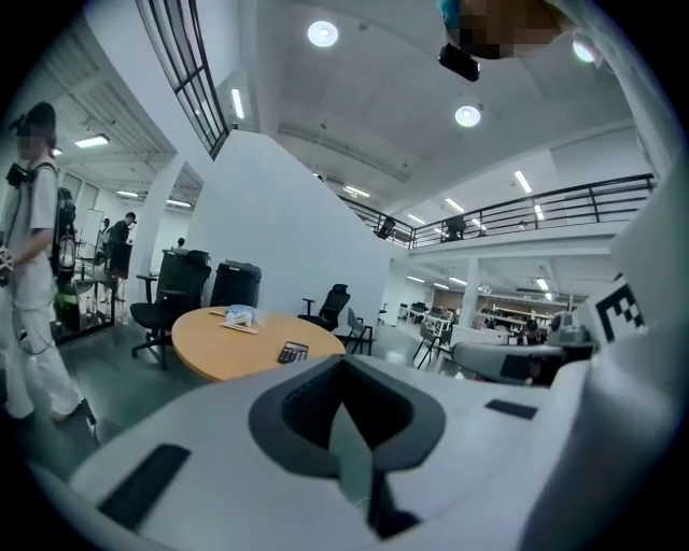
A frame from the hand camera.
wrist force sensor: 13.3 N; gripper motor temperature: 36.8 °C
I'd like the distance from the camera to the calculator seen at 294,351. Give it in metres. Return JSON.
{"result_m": 0.68}
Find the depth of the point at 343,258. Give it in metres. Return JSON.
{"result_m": 2.96}
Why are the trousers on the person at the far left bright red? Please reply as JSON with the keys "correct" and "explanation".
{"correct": false, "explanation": "The trousers on the person at the far left are white or very pale, not bright red."}
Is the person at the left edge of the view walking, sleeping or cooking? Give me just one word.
Walking
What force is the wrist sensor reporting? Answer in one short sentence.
The wrist force sensor reads 13.3 N.
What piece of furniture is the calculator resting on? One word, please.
Table
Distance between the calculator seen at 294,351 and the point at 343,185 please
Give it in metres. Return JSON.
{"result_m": 7.40}
